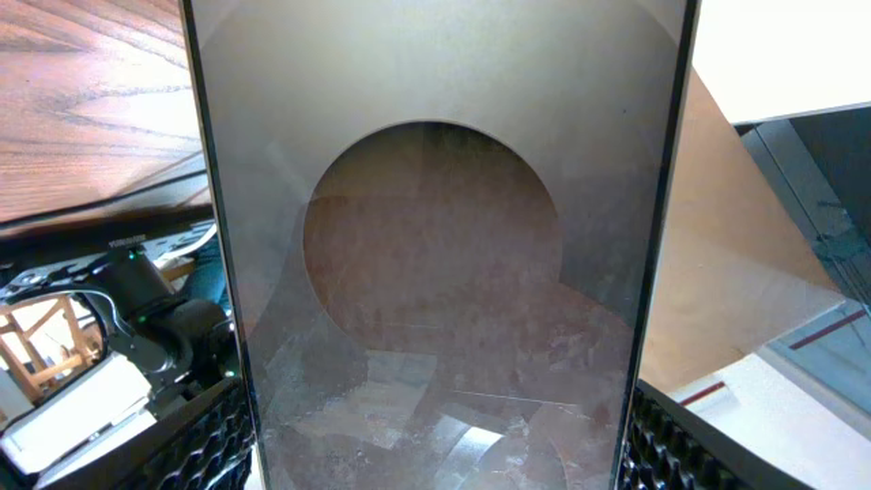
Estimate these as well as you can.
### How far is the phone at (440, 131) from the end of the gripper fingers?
2.3 in

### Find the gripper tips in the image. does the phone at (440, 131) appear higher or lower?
higher

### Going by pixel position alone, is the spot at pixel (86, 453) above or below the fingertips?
below

